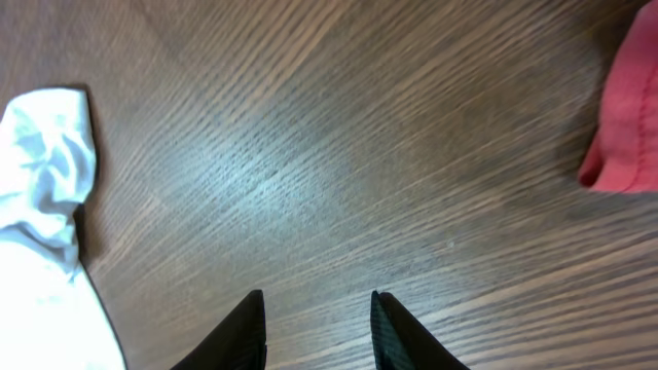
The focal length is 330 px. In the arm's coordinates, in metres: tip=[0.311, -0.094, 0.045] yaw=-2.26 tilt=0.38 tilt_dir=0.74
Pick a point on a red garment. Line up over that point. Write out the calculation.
Red garment: pixel (620, 164)
Going straight down, the gripper lands at: (375, 219)
Offset right in the picture ≈ 0.072 m
Offset up in the picture ≈ 0.039 m
Picture right, in the arm's axes = (cos(yaw), sin(yaw)) = (cos(-2.26), sin(-2.26)) = (-0.636, -0.772)
Picture up, in the arm's axes = (-sin(yaw), cos(yaw)) = (0.772, -0.636)
Move = offset right · picture right + offset up · picture up = 0.072 · (-0.636, -0.772) + 0.039 · (0.772, -0.636) = (-0.016, -0.080) m
Target = tip + move = (0.311, -0.094) + (-0.016, -0.080) = (0.295, -0.174) m
Distance to move = √((-0.016)² + (-0.080)²) = 0.082 m
Lined up before the move (within 0.02 m)? 0.082 ≥ 0.02, so no
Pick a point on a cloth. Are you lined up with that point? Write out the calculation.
Cloth: pixel (56, 329)
Going straight down, the gripper lands at: (375, 219)
Offset right in the picture ≈ -0.325 m
Offset up in the picture ≈ -0.197 m
Picture right, in the arm's axes = (cos(yaw), sin(yaw)) = (cos(-2.26), sin(-2.26)) = (-0.636, -0.772)
Picture up, in the arm's axes = (-sin(yaw), cos(yaw)) = (0.772, -0.636)
Move = offset right · picture right + offset up · picture up = -0.325 · (-0.636, -0.772) + (-0.197) · (0.772, -0.636) = (0.055, 0.376) m
Target = tip + move = (0.311, -0.094) + (0.055, 0.376) = (0.366, 0.282) m
Distance to move = √(0.055² + 0.376²) = 0.380 m
Lined up (within 0.02 m)? 0.380 ≥ 0.02, so no
